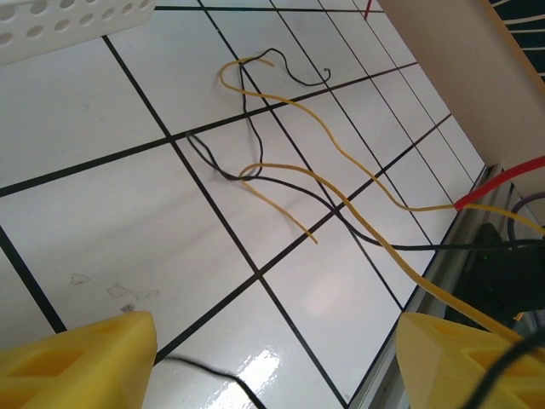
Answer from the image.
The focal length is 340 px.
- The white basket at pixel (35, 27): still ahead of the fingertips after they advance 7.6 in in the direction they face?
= no
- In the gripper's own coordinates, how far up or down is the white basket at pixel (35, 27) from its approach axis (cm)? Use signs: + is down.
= -7.8
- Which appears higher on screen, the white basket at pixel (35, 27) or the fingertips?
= the white basket at pixel (35, 27)
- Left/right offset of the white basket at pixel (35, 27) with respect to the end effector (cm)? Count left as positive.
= 11.4
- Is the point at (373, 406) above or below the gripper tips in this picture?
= below
